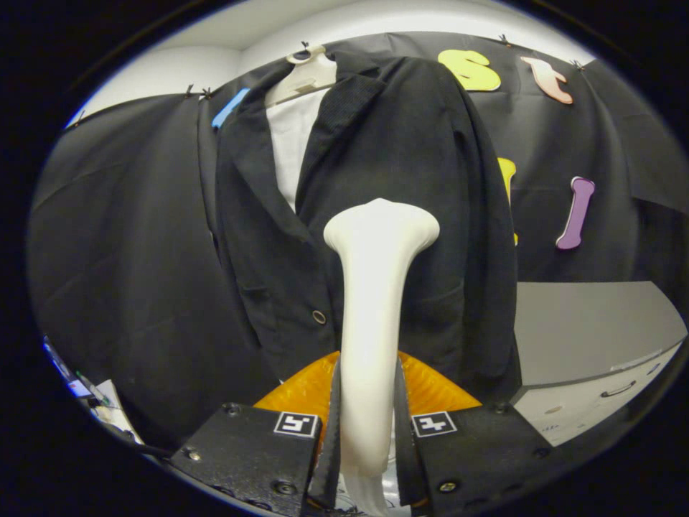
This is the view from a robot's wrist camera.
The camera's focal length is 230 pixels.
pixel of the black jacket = (x=364, y=164)
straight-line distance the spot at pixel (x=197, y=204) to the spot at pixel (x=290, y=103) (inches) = 29.8
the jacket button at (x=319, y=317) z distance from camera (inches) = 12.3
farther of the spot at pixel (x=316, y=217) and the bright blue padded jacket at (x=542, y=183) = not in this picture
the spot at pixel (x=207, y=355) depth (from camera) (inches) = 33.6
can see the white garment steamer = yes
